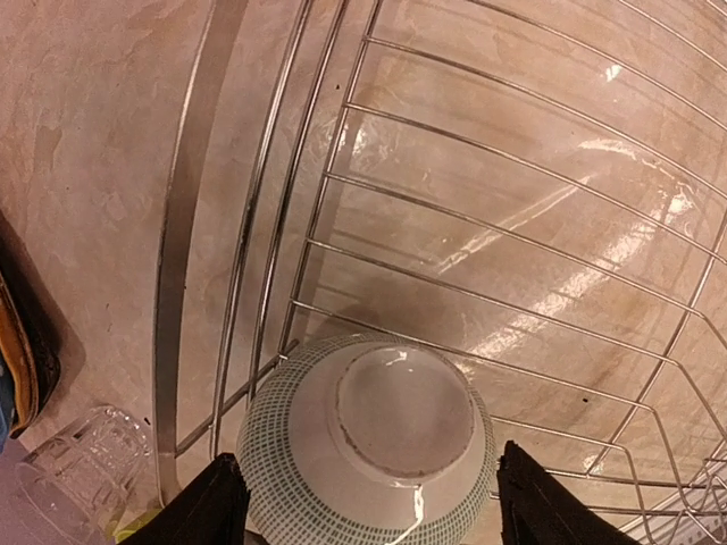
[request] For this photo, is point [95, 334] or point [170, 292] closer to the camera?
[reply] point [170, 292]
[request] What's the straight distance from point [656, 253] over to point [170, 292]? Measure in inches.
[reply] 8.9 inches
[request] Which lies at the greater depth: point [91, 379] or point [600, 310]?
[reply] point [91, 379]
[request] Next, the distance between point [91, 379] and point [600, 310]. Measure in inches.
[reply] 13.8 inches
